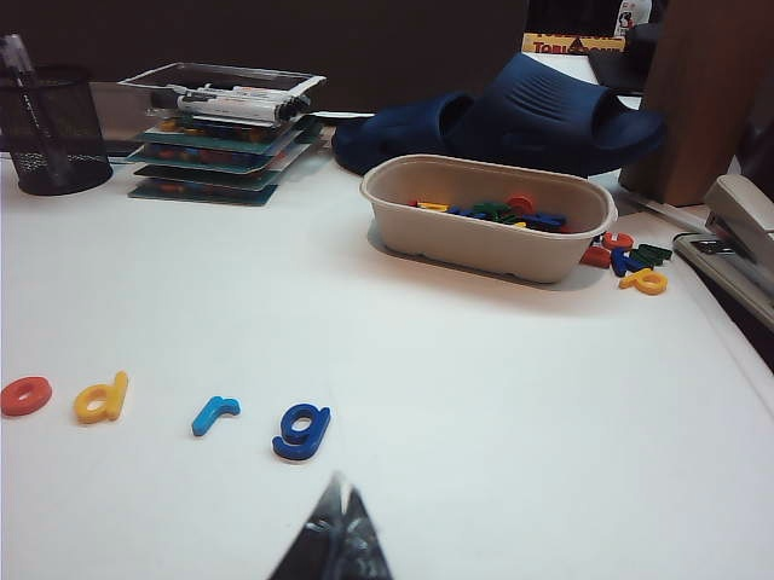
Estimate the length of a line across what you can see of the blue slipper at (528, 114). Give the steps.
Physical size ~ 26.6 cm
Opposite edges: (379, 112), (661, 116)
Size in the image = sqrt((661 - 379)**2 + (116 - 112)**2) = 282 px
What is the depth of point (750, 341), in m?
0.356
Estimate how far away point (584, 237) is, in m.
0.366
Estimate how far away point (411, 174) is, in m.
0.483
